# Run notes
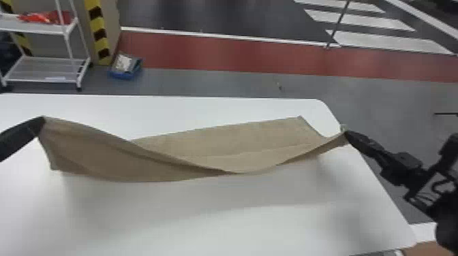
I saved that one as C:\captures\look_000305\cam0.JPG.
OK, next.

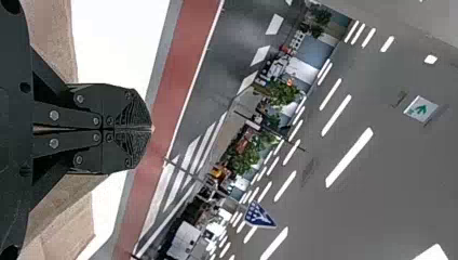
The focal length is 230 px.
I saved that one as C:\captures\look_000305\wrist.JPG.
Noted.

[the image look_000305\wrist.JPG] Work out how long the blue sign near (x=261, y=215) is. 0.5 m
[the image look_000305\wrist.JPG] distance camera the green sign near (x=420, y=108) 2.5 m
